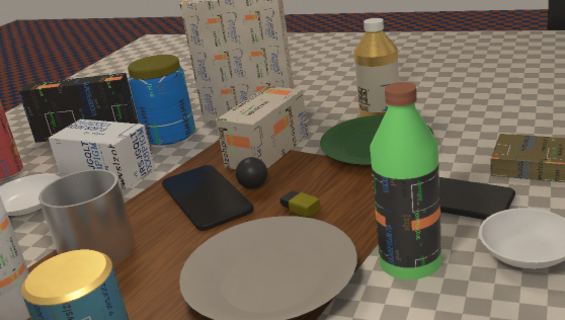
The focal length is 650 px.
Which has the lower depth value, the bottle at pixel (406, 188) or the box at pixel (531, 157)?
The bottle

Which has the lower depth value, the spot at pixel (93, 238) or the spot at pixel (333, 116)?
The spot at pixel (93, 238)

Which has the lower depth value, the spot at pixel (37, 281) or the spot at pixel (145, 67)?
The spot at pixel (37, 281)

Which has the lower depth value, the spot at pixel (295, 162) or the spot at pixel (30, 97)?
The spot at pixel (295, 162)

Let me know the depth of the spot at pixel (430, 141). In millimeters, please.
617 millimetres

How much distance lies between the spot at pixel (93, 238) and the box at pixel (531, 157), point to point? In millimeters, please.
535 millimetres

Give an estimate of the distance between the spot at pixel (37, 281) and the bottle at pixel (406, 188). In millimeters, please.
336 millimetres

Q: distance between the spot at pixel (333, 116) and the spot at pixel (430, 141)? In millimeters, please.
462 millimetres

